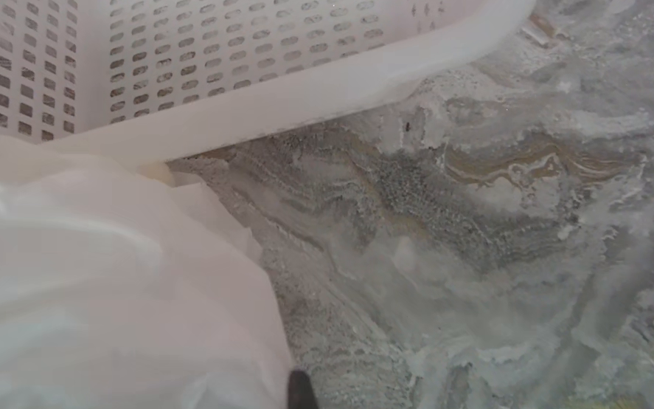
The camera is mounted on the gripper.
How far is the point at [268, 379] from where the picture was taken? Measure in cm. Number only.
9.2

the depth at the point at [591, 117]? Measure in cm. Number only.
25.2

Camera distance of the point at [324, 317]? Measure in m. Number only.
0.249

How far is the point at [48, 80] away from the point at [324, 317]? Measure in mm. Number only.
195

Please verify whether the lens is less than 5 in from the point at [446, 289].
No

